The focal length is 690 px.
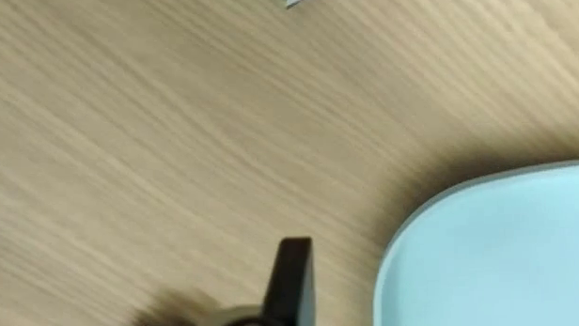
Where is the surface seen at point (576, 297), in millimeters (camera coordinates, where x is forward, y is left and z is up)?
(362, -158, -74)

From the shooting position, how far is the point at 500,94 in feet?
1.046

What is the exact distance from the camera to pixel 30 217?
34.5 cm

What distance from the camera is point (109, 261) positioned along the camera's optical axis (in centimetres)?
35.4

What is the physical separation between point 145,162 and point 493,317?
200mm

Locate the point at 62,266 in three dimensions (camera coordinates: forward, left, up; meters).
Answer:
(0.355, 0.111, -0.052)

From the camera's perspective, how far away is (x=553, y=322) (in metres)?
0.368

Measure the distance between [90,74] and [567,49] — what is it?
0.708 ft

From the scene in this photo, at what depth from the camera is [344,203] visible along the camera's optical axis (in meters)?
0.341

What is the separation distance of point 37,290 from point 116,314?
0.040 m

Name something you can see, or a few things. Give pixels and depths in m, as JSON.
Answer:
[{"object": "light blue plate", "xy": [552, 237], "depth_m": 0.346}]

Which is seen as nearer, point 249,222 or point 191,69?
point 191,69

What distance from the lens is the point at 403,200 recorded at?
13.41 inches

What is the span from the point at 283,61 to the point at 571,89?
13.7 centimetres

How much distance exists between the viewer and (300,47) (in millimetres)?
311

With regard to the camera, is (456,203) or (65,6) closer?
(65,6)

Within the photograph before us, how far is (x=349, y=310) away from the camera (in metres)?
0.366

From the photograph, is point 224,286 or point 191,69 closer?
point 191,69
